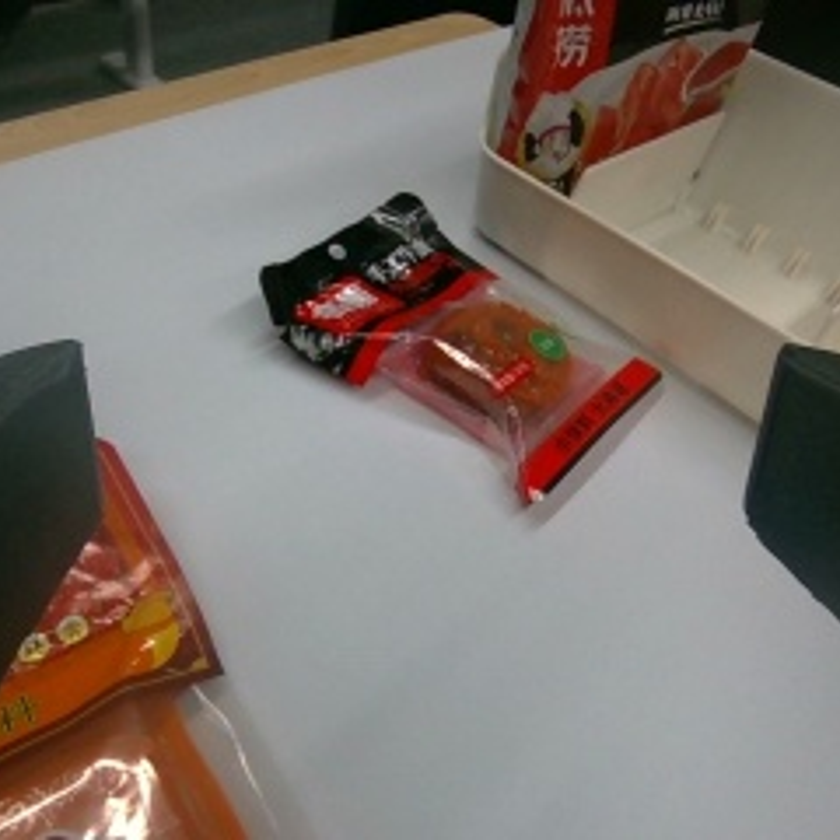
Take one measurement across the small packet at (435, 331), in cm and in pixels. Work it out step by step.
Actual size ≈ 15.4 cm
Edge pixels: (314, 246), (595, 444)
Size in the image = sqrt((595 - 314)^2 + (444 - 246)^2) = 344 px
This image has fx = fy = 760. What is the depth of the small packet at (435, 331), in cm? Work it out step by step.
Depth = focal length * actual size / size in the image = 760 * 15.4 / 344 = 34.0 cm
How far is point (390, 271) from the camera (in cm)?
35.6
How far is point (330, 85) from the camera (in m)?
0.507
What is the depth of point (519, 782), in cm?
21.7
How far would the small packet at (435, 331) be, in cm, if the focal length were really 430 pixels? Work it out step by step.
Depth = focal length * actual size / size in the image = 430 * 15.4 / 344 = 19.2 cm
